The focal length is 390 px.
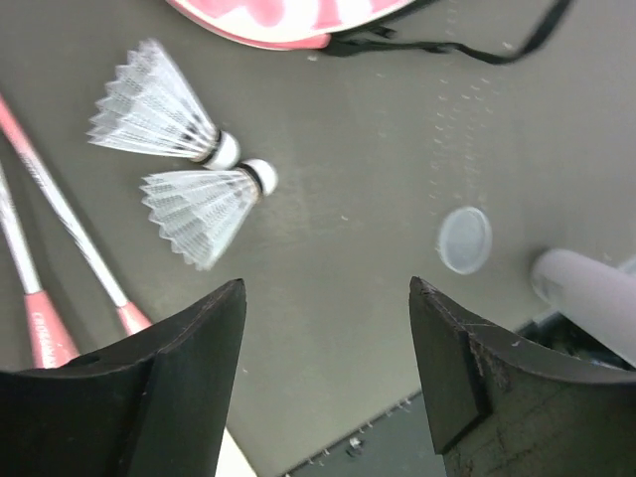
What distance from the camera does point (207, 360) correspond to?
10.3cm

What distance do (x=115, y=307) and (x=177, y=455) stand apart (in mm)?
184

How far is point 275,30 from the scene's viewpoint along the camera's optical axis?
246mm

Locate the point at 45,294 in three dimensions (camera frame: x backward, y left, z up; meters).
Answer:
(-0.214, 0.155, -0.031)

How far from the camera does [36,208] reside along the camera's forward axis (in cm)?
21.5

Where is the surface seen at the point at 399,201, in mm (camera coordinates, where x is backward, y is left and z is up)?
(-346, -68, 34)

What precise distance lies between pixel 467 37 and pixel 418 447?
40.4cm

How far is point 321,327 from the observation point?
321mm

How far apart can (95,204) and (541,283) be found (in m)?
0.46

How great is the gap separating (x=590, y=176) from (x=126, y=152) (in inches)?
21.01

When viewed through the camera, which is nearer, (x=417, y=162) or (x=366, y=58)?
(x=366, y=58)

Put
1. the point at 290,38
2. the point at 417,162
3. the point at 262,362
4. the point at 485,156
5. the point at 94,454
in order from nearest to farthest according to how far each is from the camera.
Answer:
the point at 94,454, the point at 290,38, the point at 262,362, the point at 417,162, the point at 485,156

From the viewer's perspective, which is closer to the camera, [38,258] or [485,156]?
[38,258]

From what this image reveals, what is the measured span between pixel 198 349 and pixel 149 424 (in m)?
0.03

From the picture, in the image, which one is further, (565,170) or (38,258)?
(565,170)

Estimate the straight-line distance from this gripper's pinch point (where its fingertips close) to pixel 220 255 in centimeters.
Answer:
14.4

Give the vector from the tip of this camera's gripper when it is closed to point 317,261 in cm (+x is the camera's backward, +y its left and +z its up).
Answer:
(-16.3, 0.5, 0.1)

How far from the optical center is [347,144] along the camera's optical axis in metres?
0.31

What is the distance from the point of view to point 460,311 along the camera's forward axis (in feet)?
0.35

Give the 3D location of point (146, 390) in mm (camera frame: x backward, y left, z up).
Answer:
(-70, 32, -27)

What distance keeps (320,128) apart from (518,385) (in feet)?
0.86

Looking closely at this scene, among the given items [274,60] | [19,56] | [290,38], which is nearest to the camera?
[19,56]

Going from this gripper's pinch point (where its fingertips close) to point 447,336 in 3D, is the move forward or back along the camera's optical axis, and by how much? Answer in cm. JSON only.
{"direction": "back", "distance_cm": 5.0}

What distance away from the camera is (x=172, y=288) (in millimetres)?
259

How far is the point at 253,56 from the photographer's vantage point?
267mm

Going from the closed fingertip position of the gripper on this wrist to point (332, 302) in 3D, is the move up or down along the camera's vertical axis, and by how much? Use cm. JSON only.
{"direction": "down", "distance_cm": 3.4}

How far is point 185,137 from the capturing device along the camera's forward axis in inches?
8.62
